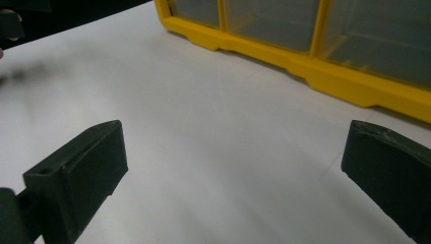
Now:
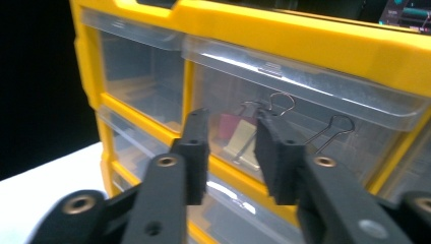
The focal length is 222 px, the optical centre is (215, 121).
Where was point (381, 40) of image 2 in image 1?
out of view
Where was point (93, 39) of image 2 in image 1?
out of view
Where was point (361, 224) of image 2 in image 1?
out of view
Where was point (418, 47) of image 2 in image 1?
out of view
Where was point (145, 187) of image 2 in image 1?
on the gripper
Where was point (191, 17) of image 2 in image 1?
out of view
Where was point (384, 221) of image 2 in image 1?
on the gripper
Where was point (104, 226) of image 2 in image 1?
on the gripper
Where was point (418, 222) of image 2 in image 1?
on the gripper
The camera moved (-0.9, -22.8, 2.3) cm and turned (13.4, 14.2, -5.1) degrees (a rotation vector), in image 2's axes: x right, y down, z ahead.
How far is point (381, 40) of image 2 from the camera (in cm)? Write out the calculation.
Match in image 1: out of view, so can't triangulate
Depth ≈ 7.9 cm
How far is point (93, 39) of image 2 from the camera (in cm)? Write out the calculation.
Match in image 1: out of view, so can't triangulate
Depth ≈ 20.6 cm
